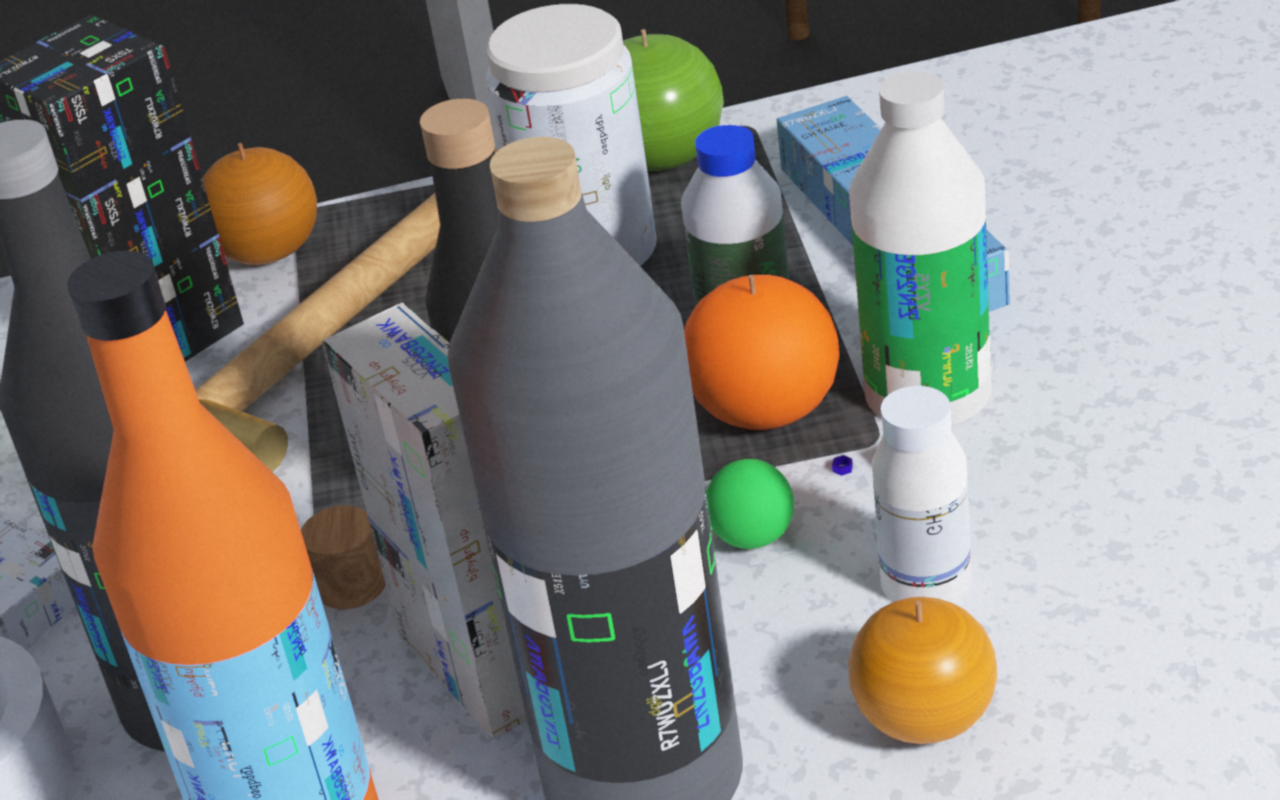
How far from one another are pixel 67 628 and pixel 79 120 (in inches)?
10.29

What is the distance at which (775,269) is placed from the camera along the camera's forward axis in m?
1.16

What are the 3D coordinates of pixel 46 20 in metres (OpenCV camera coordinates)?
(-0.875, -0.559, 3.238)

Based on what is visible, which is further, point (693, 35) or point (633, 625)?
point (693, 35)

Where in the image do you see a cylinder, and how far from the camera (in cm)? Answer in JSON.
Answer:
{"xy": [343, 557], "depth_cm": 103.9}

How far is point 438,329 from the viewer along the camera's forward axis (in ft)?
3.28

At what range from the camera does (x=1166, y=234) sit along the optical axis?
1.22 m

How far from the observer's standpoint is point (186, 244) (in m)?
1.21

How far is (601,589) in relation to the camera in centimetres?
82.9

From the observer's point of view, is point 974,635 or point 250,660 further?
point 974,635

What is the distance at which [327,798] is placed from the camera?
2.893 ft

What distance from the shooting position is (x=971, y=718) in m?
0.92

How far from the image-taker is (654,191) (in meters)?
1.32

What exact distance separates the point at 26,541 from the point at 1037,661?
0.49 meters

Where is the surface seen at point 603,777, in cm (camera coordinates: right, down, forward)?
(-1.5, 15.4, 89.4)

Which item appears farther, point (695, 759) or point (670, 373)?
point (695, 759)

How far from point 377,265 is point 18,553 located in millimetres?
276

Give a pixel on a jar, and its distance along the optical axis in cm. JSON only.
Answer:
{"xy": [579, 105], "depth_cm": 116.7}

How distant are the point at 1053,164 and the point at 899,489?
15.31 inches
